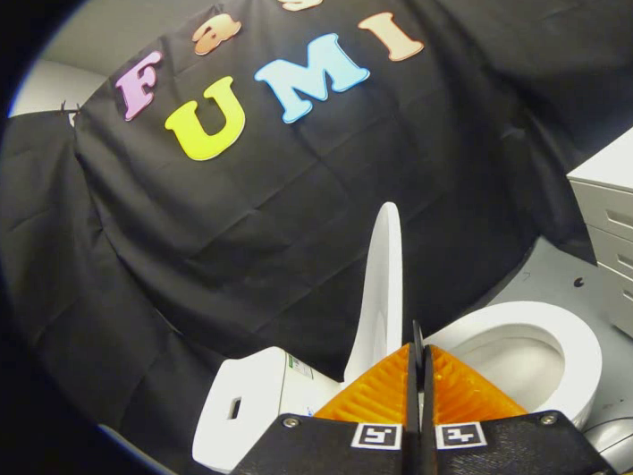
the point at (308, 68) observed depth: 91.7 cm
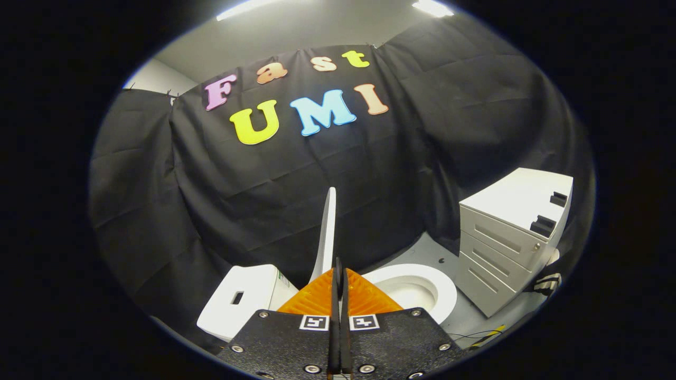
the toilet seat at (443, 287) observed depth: 31.8 cm
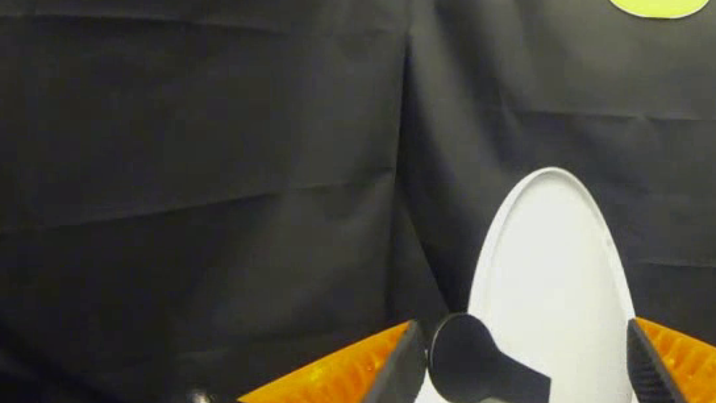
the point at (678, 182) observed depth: 74.7 cm
